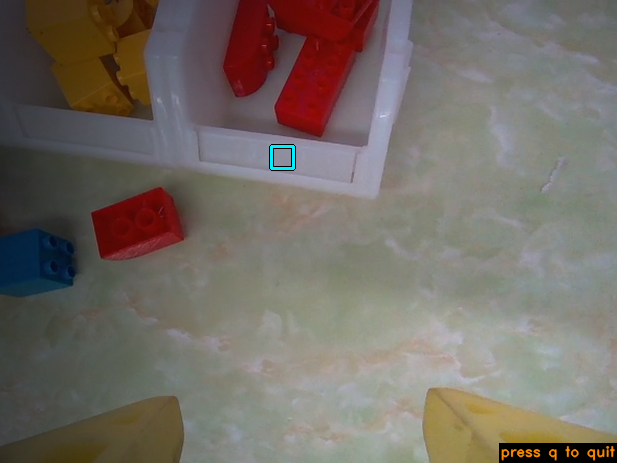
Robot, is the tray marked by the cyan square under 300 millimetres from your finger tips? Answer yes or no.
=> Yes.
